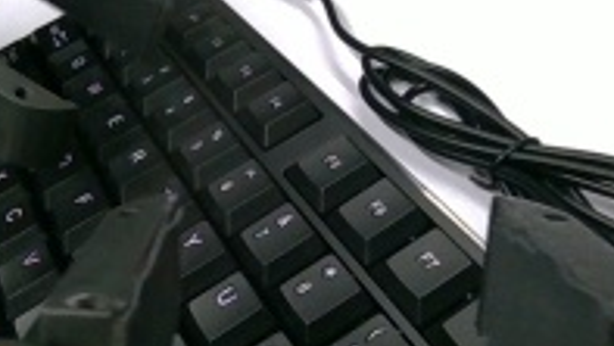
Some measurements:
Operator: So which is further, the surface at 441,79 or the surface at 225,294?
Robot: the surface at 441,79
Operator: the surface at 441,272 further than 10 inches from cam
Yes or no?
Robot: no
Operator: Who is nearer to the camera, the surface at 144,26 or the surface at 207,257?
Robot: the surface at 207,257
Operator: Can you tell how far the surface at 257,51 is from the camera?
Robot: 8.3 inches
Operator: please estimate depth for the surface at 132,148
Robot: 7.5 inches
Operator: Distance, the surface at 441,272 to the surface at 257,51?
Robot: 3.9 inches
